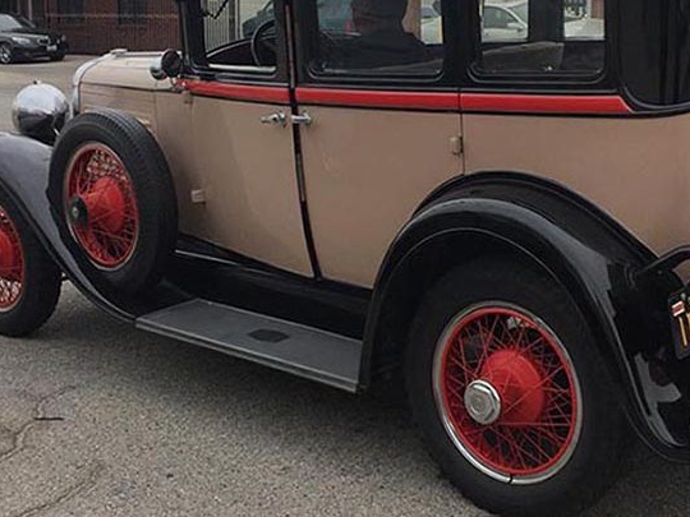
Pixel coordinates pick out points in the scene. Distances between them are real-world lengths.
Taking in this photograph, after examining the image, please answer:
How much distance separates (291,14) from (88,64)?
6.37ft

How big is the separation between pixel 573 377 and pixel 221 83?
2022 millimetres

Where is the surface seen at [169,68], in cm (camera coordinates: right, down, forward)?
(-75, -82, 471)

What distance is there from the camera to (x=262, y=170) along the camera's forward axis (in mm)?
4393

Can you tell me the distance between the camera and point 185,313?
4.57 metres

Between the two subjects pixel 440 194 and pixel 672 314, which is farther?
pixel 440 194

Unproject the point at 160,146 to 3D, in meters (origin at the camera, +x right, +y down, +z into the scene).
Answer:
(-0.81, -0.50, 4.88)

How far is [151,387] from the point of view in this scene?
479cm

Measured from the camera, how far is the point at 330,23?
13.2 ft

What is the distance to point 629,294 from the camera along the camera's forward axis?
10.2 feet

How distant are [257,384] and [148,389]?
1.51 ft

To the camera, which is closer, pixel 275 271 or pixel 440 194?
pixel 440 194

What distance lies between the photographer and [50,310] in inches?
212

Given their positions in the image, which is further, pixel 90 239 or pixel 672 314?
pixel 90 239

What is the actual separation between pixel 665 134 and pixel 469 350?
95cm

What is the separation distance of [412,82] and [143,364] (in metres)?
2.09

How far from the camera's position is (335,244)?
4.20 meters

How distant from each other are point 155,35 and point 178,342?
24410 millimetres

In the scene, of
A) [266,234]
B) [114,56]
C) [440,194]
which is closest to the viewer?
[440,194]

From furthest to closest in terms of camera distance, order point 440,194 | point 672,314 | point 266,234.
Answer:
point 266,234 → point 440,194 → point 672,314

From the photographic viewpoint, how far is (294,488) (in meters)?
3.78

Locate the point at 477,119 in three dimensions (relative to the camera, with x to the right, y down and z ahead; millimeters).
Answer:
(431, -454, 3530)

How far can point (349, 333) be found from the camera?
4244mm
